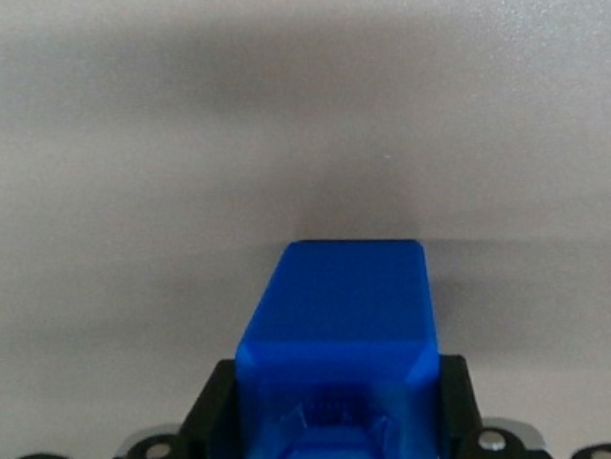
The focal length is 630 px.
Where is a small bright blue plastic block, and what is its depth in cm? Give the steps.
Pixel: (336, 360)
Endpoints: (239, 389), (435, 389)
Apparent span = 435 - 239 = 196 px
Real span ~ 4.3 cm
Distance = focal length * real span / apparent span = 630 * 4.3 / 196 = 13.8 cm
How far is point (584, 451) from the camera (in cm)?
10.6
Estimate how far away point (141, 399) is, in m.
0.218
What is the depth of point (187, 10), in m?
0.195
